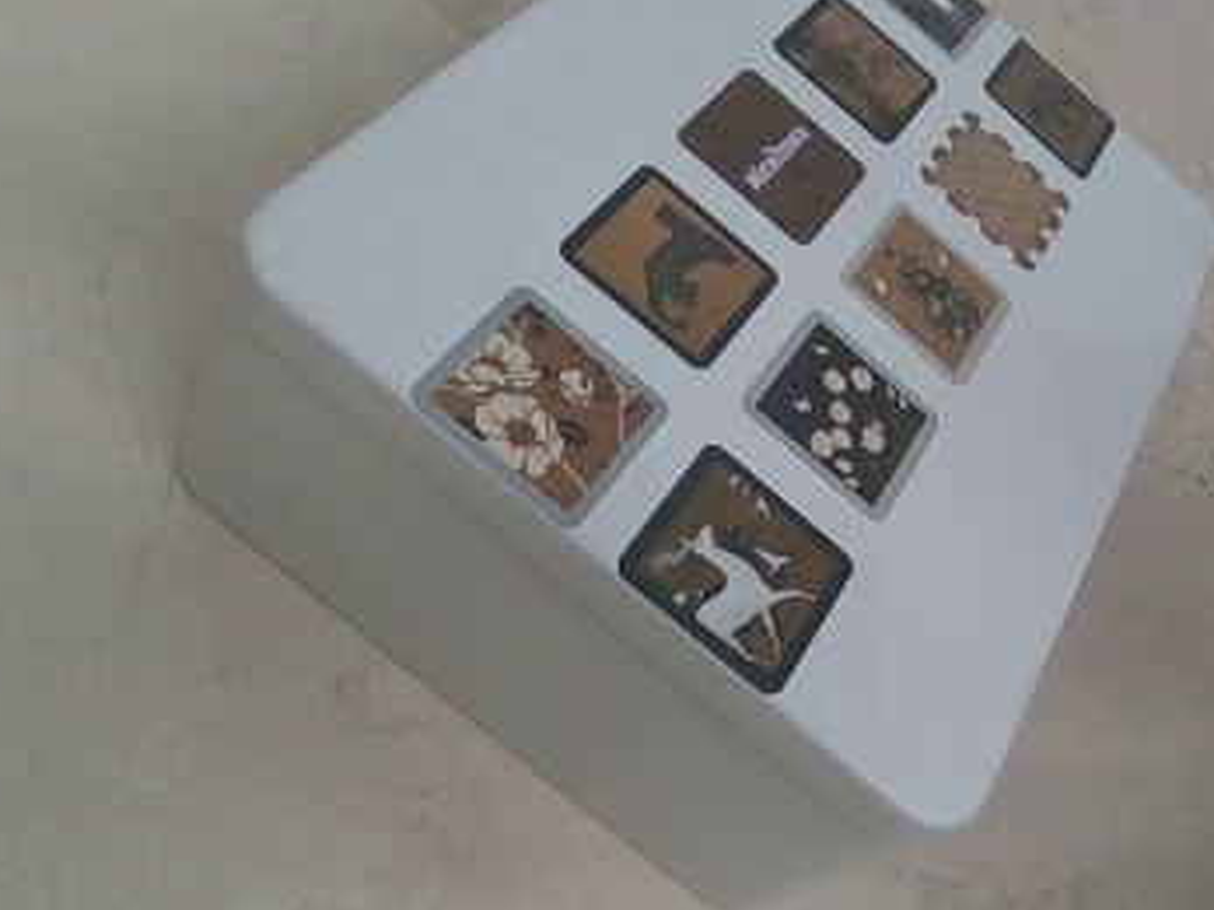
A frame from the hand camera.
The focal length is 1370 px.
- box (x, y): (729, 414)
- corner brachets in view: Nope
